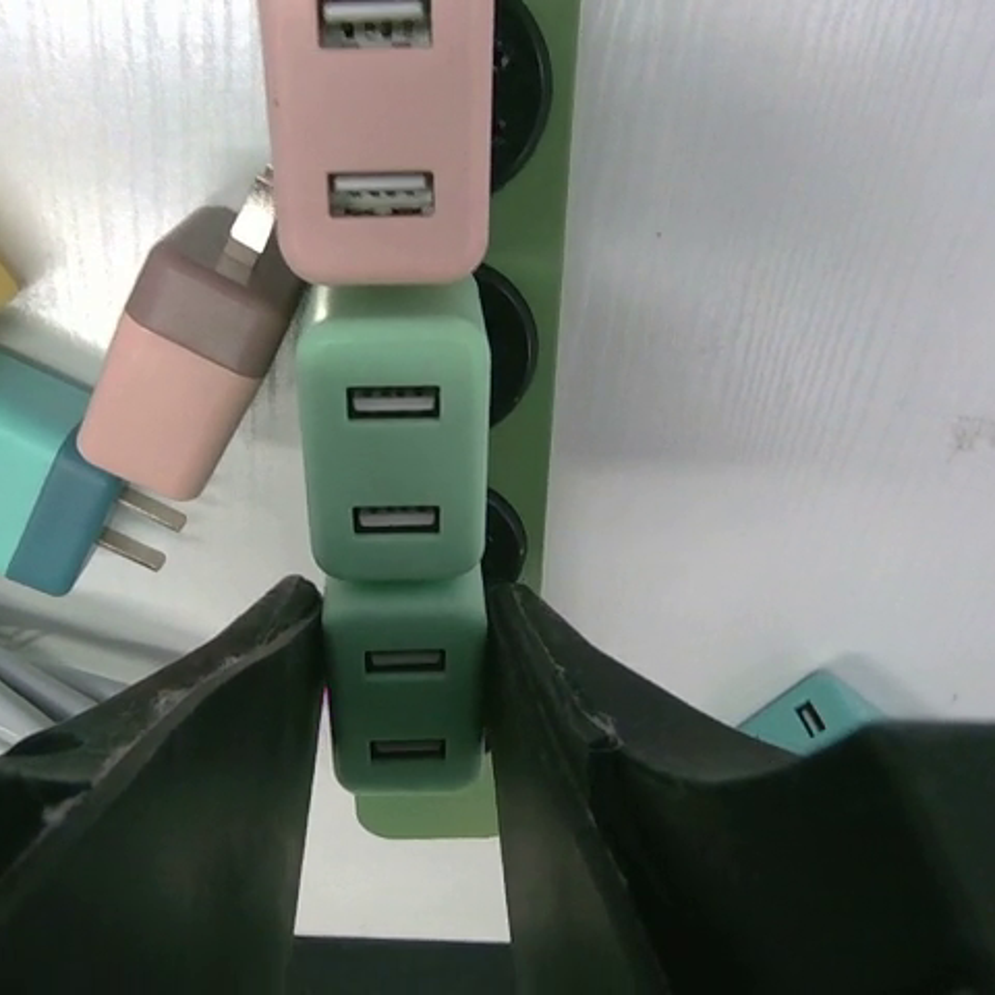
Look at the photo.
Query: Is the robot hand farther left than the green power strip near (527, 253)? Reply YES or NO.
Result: YES
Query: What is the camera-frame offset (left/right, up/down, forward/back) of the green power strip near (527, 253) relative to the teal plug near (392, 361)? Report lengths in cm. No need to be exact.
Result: right by 2 cm, up by 3 cm and forward by 4 cm
